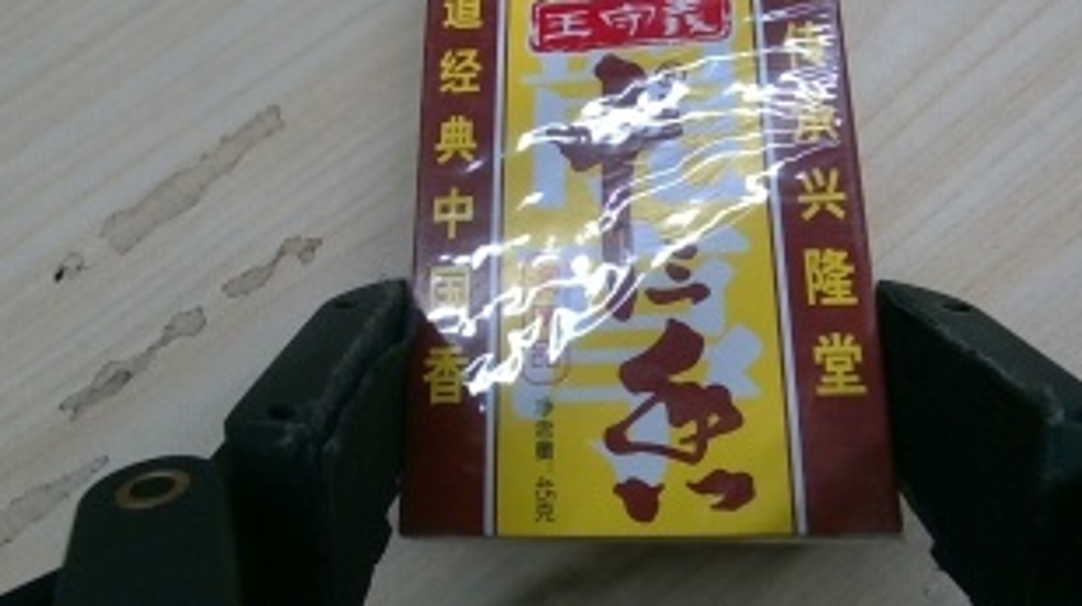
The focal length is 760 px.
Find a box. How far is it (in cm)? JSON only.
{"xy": [649, 383], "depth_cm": 8.3}
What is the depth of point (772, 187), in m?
0.09
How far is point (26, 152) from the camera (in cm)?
14.9
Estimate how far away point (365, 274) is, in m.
0.13
